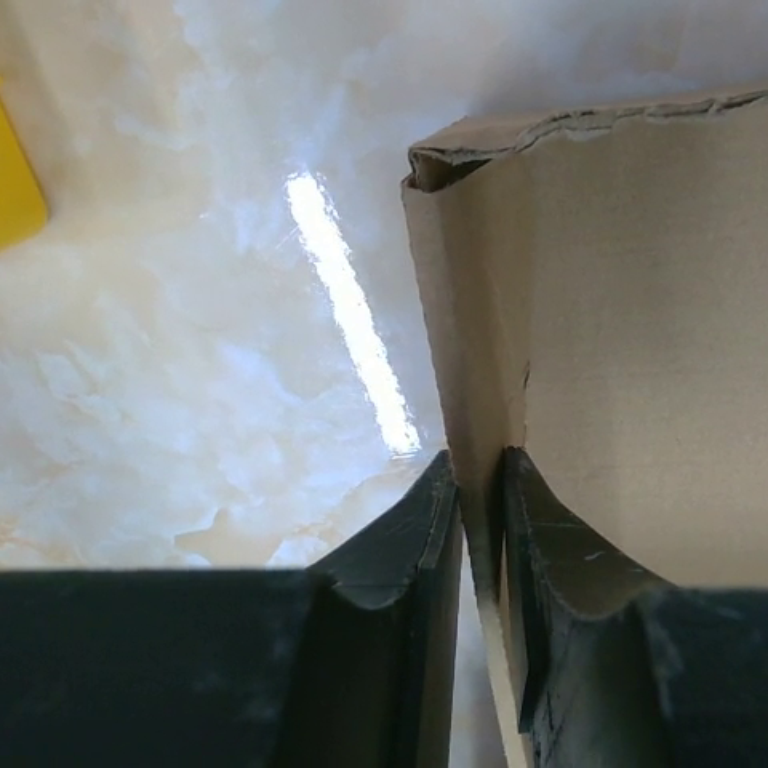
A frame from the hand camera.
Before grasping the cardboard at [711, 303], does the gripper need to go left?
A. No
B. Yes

A

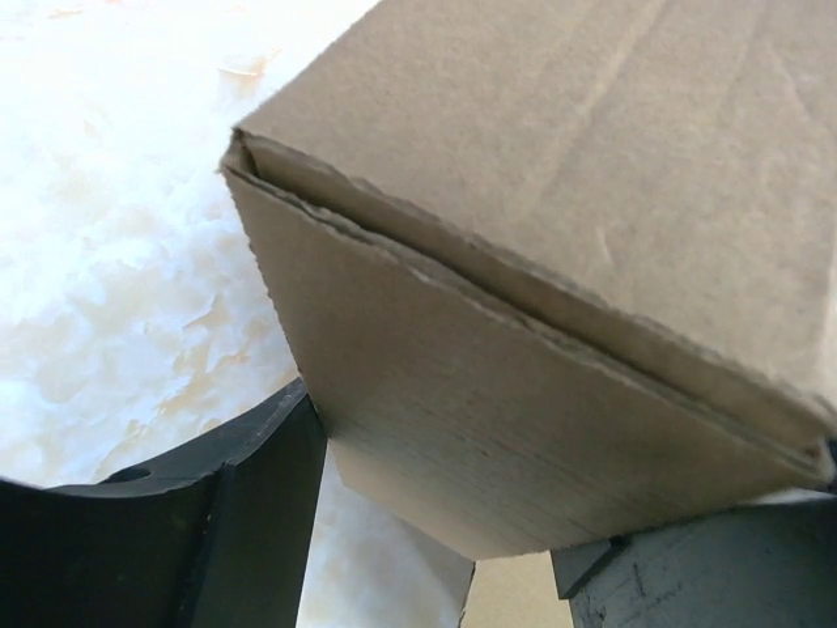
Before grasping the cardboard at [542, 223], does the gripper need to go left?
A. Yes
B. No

B

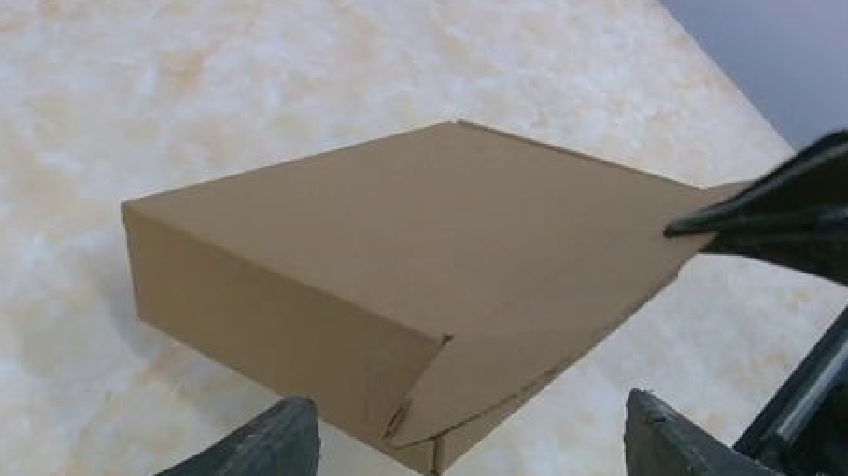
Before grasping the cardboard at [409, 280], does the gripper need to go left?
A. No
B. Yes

B

